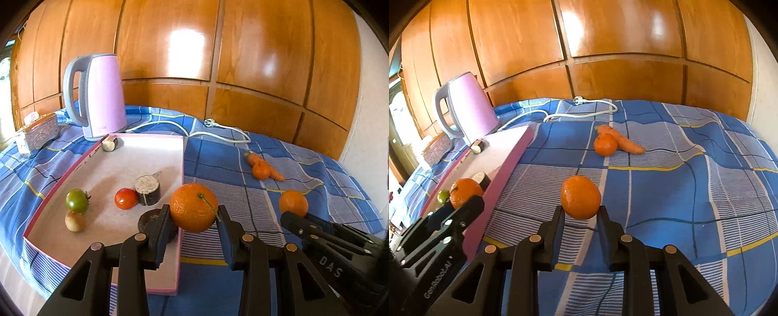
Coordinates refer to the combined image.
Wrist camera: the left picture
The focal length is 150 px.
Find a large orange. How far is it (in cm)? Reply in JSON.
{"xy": [192, 204], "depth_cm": 10.3}
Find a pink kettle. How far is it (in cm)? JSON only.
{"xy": [100, 97], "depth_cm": 29.0}
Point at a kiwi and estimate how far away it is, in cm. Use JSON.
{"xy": [75, 221], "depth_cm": 12.1}
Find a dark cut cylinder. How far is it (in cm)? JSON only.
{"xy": [148, 187], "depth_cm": 18.1}
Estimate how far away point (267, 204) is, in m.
0.223
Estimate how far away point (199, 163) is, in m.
0.303
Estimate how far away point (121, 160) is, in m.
0.271
